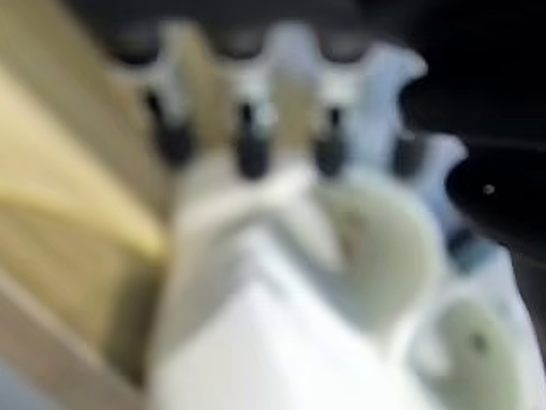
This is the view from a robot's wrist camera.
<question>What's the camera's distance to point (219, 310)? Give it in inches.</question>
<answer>6.0 in.</answer>
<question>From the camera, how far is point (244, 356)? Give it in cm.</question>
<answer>14.3 cm.</answer>
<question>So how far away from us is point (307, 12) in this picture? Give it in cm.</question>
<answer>8.9 cm.</answer>
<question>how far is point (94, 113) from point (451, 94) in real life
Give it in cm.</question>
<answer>15.9 cm.</answer>
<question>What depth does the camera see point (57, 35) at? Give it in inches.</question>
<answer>7.9 in.</answer>
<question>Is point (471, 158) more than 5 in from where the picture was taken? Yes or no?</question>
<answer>No.</answer>
